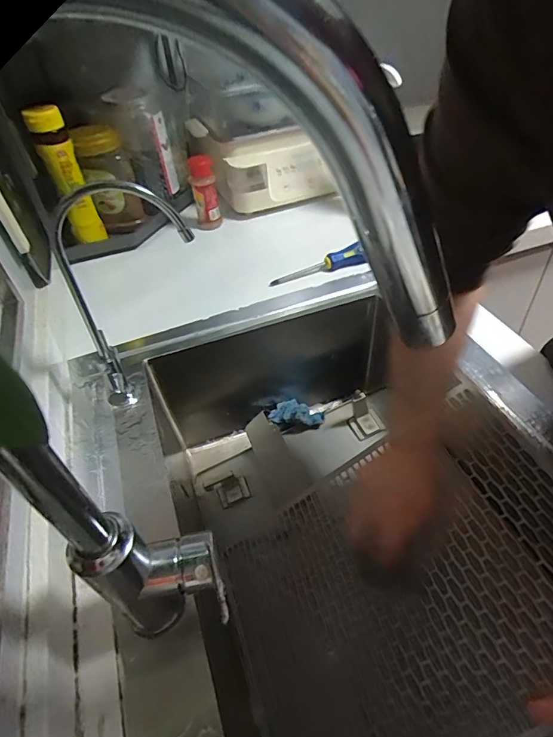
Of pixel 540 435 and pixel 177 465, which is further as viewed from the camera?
pixel 177 465

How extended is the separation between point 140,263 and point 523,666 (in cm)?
76.5

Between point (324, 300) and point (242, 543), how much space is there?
1.238 feet

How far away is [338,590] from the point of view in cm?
47.5

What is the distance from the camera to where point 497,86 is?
0.702 ft

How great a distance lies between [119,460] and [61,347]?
0.206 metres

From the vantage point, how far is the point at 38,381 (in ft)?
1.628

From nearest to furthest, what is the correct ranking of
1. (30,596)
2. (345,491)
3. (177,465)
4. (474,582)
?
(30,596)
(474,582)
(345,491)
(177,465)

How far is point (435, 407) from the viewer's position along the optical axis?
52.4cm

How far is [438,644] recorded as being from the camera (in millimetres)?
392

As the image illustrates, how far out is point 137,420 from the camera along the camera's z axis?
0.522m

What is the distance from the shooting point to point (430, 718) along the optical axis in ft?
1.234

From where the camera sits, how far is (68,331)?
631mm

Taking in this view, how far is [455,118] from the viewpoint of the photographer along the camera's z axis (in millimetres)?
230

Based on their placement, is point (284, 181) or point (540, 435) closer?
point (540, 435)

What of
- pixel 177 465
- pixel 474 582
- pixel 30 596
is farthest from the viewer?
pixel 177 465

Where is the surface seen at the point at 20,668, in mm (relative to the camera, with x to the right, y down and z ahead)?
(-173, 203, 294)

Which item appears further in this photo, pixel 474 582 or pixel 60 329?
pixel 60 329

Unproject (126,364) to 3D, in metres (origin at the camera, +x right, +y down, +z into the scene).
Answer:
(-0.204, -0.006, 0.593)

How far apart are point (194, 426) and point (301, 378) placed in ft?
0.678

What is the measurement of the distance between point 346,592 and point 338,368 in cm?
40.8

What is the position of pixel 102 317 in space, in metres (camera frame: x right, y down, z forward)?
(-0.290, -0.085, 0.723)

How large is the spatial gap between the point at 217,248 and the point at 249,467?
420 mm
